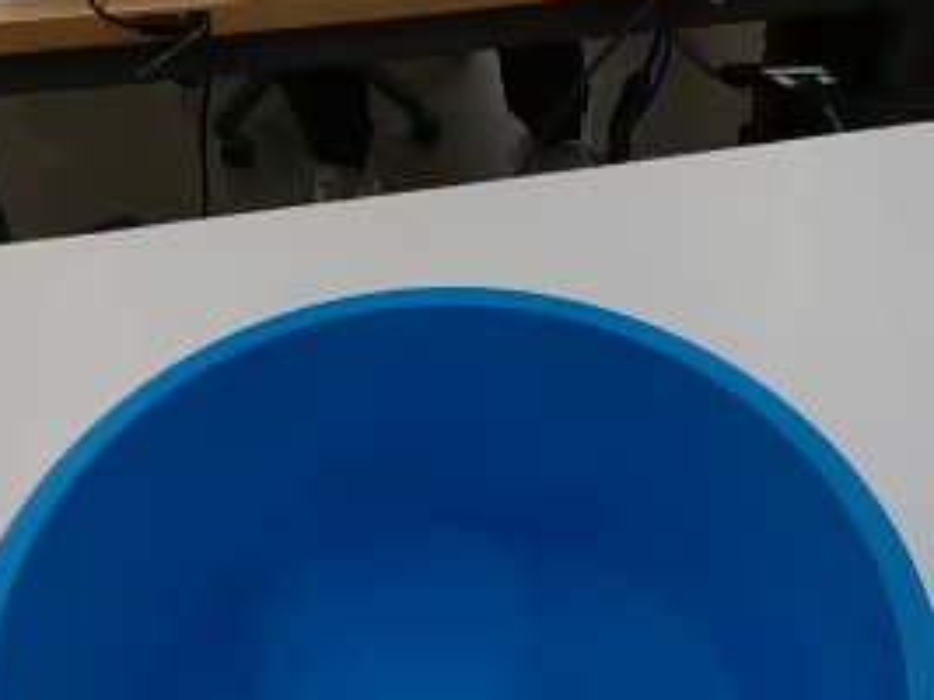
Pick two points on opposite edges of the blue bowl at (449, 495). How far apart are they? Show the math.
Real size ≈ 16.1 cm
Edges: (33, 495), (869, 495)
Apparent size = 869 − 33 = 836 px
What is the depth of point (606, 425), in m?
0.255
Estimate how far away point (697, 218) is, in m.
0.432
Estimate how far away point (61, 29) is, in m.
0.936
